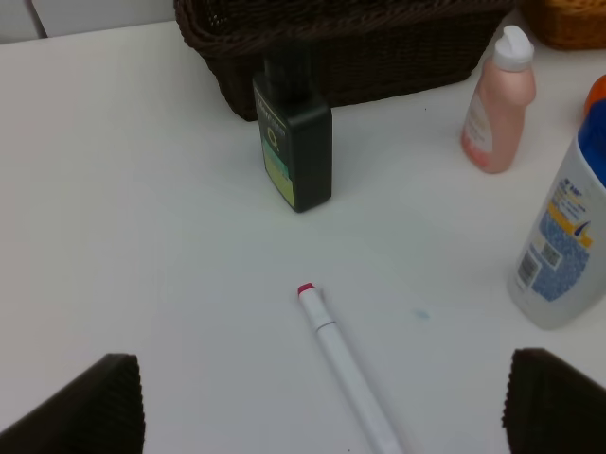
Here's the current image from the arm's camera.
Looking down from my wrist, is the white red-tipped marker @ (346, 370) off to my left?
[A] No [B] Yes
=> A
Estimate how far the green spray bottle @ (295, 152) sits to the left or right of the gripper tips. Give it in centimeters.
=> 1.1cm to the left
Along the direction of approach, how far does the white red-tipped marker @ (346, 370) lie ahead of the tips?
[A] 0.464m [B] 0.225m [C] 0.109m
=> B
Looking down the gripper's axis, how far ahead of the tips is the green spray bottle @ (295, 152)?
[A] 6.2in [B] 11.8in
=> B
